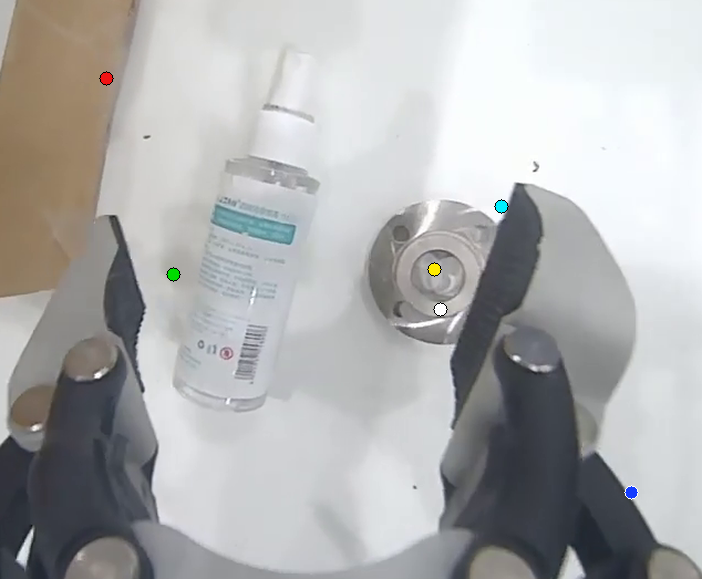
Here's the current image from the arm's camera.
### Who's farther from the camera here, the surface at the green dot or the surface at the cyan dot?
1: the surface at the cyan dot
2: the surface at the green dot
2

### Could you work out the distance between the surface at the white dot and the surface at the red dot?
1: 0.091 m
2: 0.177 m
2

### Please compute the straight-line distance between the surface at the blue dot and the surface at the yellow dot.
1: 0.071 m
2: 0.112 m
2

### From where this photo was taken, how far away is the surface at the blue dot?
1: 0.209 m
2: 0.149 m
1

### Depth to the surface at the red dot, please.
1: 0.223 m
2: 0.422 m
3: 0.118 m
1

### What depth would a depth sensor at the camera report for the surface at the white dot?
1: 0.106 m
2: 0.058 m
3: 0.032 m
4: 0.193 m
4

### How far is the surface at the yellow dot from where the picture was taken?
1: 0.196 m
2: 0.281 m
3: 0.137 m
1

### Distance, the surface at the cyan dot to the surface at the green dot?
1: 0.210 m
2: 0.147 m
2

